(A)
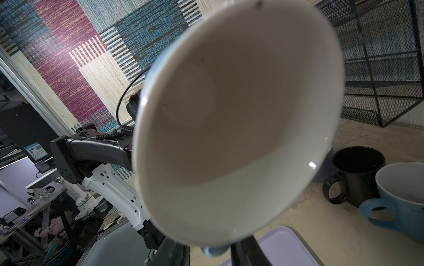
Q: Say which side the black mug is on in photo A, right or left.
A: right
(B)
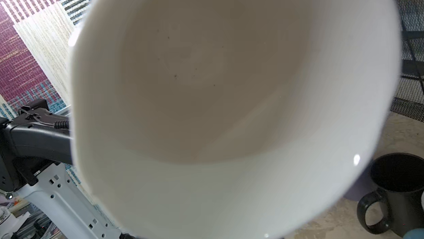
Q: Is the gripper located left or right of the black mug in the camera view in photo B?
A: left
